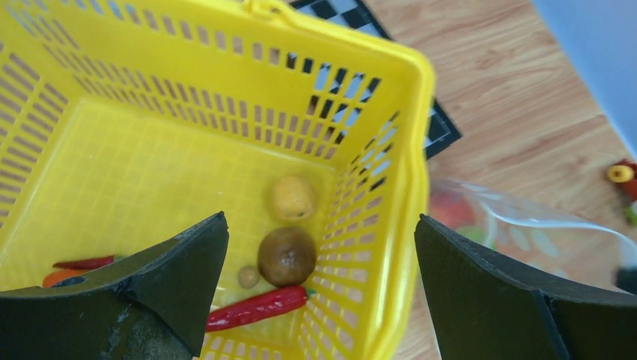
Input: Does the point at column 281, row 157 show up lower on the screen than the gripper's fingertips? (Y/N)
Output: N.
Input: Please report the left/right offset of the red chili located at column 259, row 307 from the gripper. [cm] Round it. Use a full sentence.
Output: Measured left/right from the fingertips, the red chili located at column 259, row 307 sits 8 centimetres left.
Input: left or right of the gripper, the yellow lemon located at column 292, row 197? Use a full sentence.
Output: Measured against the claw, the yellow lemon located at column 292, row 197 lies left.
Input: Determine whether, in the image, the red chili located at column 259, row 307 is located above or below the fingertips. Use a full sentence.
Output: The red chili located at column 259, row 307 appears below the fingertips in the image.
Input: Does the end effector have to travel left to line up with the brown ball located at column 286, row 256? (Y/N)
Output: Y
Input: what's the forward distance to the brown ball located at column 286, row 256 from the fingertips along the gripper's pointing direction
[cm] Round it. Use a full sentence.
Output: In the gripper's forward direction, the gap from the tips to the brown ball located at column 286, row 256 measures 10 centimetres.
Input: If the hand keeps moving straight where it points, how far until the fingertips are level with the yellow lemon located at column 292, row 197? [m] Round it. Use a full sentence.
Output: Looking down the gripper's axis, the fingertips are behind the yellow lemon located at column 292, row 197 by 0.16 metres.
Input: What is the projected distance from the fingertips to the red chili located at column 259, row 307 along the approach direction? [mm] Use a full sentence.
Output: The remaining forward travel before the fingers are even with the red chili located at column 259, row 307 is 49 millimetres.
